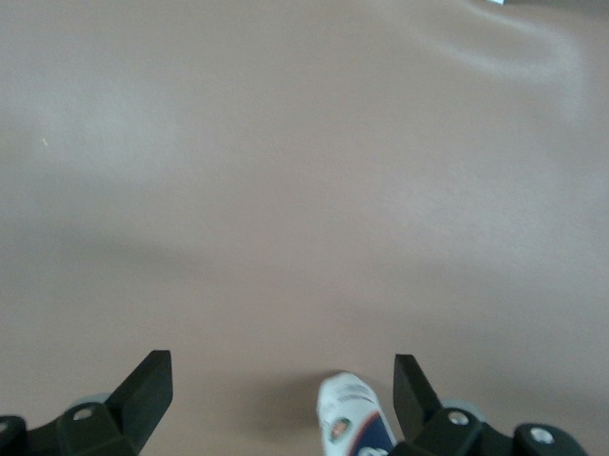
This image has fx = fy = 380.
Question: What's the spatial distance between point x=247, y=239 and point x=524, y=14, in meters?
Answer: 0.438 m

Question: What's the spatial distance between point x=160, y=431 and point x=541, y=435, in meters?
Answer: 0.509 m

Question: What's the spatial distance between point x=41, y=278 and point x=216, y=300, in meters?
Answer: 0.216 m

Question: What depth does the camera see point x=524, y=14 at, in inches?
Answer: 18.1 in

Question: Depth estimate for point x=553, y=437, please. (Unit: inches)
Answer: 3.6 in

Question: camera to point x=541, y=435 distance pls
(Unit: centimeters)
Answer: 9.3 cm

